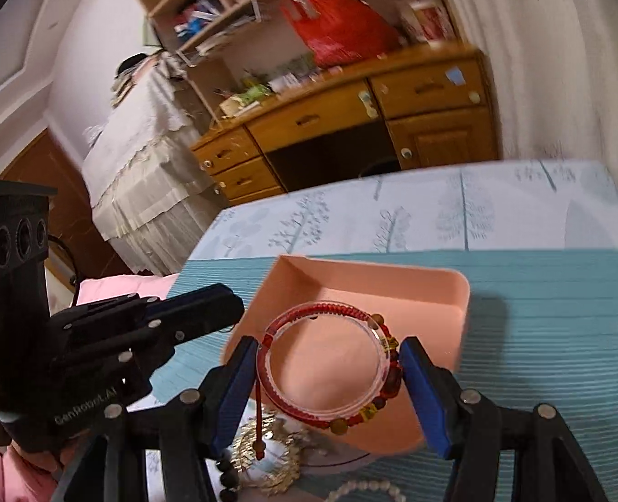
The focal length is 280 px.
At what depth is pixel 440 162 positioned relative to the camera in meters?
0.824

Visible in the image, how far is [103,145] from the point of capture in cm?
145.3

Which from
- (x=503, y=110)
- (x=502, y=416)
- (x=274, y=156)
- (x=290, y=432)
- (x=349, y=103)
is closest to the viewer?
(x=502, y=416)

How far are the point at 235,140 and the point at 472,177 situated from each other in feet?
3.156

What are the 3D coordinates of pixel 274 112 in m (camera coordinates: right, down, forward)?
(-0.127, -0.488, 0.894)

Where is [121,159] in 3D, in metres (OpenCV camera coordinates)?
(-1.151, -0.575, 1.359)

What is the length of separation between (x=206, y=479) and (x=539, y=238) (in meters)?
0.286

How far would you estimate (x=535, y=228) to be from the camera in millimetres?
201

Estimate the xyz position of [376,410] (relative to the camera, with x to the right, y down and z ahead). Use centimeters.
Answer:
(2.6, 6.2, 9.4)

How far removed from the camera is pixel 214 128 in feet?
3.822

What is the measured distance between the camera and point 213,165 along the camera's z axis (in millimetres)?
1166

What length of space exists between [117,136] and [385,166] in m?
1.590

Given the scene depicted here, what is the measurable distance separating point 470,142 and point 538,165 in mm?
581

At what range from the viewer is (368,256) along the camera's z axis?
28.1 cm

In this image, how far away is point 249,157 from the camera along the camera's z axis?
3.546 ft

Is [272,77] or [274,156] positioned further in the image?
[272,77]

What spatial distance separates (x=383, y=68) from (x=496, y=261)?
71.2 cm

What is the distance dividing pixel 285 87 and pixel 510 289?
1.135m

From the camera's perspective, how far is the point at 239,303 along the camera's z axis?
0.474ft

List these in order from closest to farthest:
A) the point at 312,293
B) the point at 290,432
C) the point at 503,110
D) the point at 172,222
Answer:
the point at 290,432, the point at 312,293, the point at 503,110, the point at 172,222

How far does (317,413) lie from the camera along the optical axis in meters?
0.099

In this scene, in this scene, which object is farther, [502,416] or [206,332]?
[206,332]

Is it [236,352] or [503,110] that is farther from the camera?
[503,110]
